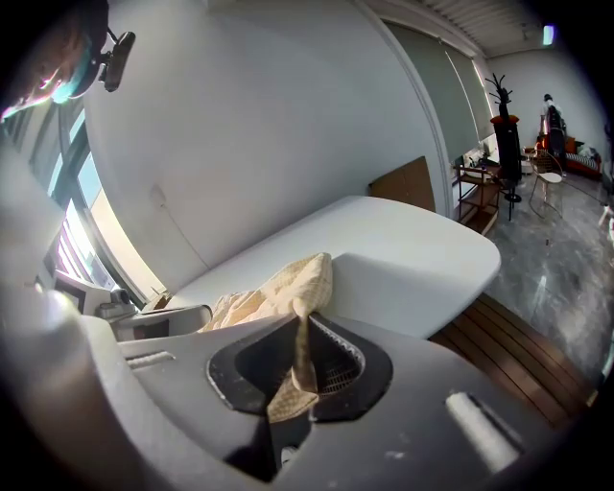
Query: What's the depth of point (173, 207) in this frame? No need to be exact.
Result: 0.61 m
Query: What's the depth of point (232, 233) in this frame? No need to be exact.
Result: 0.73 m
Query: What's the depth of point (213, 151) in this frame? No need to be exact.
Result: 0.57 m
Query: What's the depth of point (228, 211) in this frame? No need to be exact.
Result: 0.69 m
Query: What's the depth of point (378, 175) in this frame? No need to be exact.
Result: 0.78 m
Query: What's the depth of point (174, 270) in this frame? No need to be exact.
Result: 0.72 m
